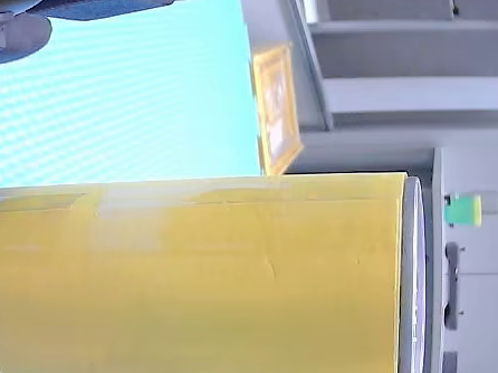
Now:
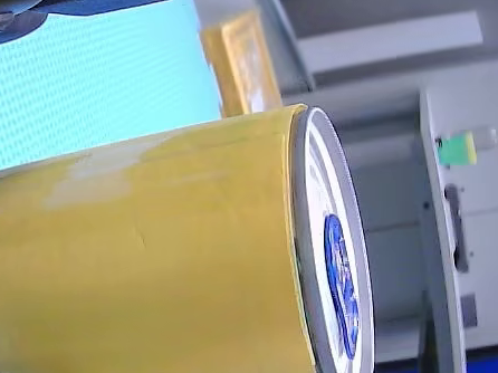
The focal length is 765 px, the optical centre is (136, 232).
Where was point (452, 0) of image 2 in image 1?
[481, 62]
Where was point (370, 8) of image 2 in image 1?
[399, 58]
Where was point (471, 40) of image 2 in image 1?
[493, 105]
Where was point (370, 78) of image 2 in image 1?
[388, 127]
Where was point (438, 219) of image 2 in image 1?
[435, 273]
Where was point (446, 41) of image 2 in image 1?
[468, 102]
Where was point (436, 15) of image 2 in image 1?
[462, 74]
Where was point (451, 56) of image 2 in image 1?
[471, 117]
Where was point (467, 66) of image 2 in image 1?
[485, 129]
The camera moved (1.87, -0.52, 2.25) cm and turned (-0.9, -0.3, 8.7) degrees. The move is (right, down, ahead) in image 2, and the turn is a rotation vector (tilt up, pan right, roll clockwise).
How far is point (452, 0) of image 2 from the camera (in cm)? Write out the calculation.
In image 1: (481, 62)
Lens distortion: too large to triangulate
Depth by eye ≈ 215.2 cm
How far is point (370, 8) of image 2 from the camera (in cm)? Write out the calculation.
In image 1: (399, 58)
Lens distortion: too large to triangulate
Depth by eye ≈ 228.3 cm
